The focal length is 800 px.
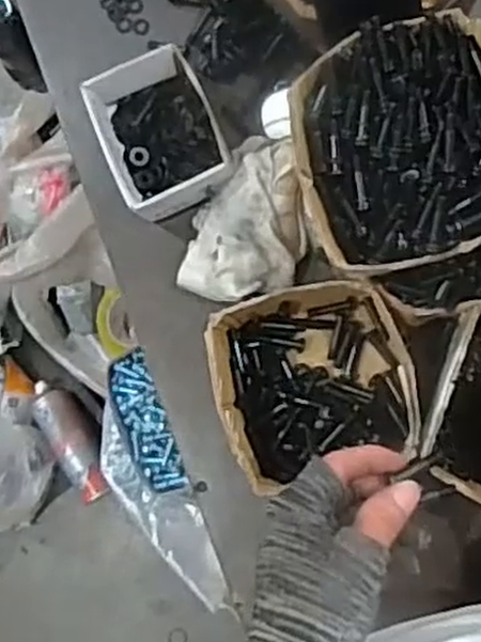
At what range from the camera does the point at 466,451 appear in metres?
0.62

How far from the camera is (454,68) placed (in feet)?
1.65

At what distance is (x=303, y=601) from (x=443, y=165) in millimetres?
273

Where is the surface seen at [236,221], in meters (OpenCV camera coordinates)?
(-0.002, -0.081, 0.638)

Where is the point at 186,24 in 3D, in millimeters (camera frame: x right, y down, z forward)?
(-48, -269, 699)

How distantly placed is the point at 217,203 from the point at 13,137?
65.8 cm

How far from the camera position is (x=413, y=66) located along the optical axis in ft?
1.67

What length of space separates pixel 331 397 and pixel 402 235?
0.17 m

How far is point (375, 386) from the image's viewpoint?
0.65 meters

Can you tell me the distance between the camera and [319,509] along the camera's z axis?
0.45 metres

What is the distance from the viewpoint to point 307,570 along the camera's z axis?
0.44m

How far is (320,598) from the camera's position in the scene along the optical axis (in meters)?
0.43

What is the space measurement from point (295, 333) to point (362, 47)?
238mm

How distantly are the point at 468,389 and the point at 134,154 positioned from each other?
0.34 metres

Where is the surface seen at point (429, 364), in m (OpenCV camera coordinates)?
(0.152, 0.033, 0.637)

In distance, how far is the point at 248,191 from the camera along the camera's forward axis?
633 millimetres

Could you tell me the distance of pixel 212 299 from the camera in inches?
26.21

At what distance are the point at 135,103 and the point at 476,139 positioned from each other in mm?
315
